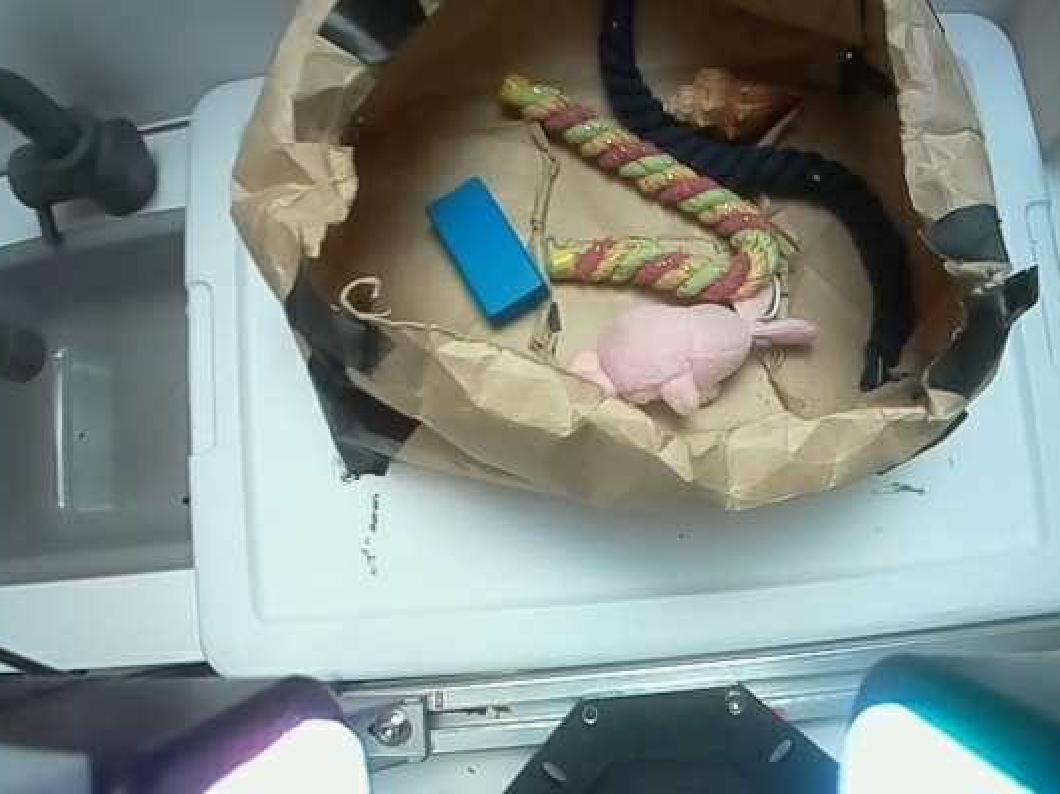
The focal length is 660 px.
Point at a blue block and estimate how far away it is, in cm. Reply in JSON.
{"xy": [489, 249], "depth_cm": 28.8}
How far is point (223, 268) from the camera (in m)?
0.304
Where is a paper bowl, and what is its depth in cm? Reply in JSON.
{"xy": [574, 427], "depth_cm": 19.2}
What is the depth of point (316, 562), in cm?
29.2
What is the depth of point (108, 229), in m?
0.313
